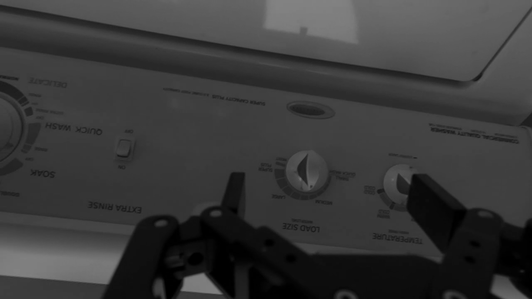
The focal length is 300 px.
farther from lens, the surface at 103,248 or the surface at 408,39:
surface at 408,39
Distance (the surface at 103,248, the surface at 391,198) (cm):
25.5
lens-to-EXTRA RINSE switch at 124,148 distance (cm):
27.1
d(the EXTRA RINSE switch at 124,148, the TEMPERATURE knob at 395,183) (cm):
25.1
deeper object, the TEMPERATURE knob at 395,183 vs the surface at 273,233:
TEMPERATURE knob at 395,183
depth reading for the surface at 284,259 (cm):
8.4
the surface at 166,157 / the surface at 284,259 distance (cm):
21.7
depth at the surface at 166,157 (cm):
27.7
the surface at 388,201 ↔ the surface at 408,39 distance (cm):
15.7
